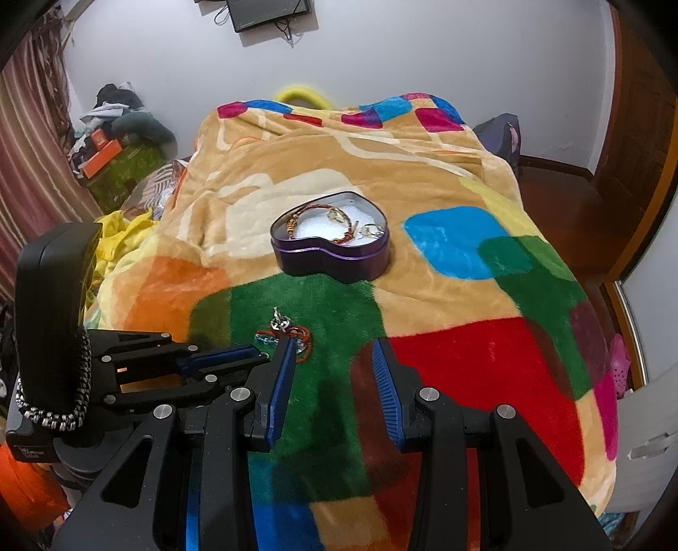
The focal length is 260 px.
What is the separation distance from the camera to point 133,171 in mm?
1197

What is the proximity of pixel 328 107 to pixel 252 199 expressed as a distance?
1.20 m

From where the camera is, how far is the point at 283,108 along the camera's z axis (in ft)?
2.17

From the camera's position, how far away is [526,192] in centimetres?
112.1

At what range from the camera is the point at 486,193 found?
0.26 metres

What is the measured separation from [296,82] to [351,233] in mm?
1370

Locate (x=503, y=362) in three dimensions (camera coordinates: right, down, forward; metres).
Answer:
(0.112, 0.053, 0.136)

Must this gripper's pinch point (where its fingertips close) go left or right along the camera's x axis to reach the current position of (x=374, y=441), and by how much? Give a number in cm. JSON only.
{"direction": "right", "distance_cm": 2.4}

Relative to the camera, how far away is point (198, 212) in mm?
324

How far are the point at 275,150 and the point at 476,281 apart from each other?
0.34 meters

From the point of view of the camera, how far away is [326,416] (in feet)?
0.46

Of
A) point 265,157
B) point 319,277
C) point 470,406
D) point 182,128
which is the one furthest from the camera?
point 182,128

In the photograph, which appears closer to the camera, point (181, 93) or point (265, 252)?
point (265, 252)

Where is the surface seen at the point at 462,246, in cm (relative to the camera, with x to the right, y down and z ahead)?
(12.0, -3.1, 21.5)

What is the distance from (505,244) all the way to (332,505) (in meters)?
0.25

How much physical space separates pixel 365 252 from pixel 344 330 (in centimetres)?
5.8

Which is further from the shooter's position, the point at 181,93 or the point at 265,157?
the point at 181,93

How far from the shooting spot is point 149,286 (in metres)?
0.21

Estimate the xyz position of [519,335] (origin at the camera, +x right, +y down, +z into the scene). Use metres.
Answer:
(0.132, 0.038, 0.145)

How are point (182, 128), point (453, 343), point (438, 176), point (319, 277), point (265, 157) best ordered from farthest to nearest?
point (182, 128) → point (265, 157) → point (438, 176) → point (319, 277) → point (453, 343)

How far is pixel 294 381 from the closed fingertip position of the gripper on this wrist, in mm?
49

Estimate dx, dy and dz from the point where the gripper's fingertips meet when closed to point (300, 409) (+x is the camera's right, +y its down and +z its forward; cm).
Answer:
(-2.0, 4.2, 1.7)

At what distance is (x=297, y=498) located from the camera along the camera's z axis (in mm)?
106

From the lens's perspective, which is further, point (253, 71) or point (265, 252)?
point (253, 71)

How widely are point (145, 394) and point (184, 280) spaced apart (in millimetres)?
160

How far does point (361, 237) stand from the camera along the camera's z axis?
0.22 metres

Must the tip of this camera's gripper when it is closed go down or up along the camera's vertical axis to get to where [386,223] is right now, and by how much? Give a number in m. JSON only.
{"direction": "up", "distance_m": 0.082}
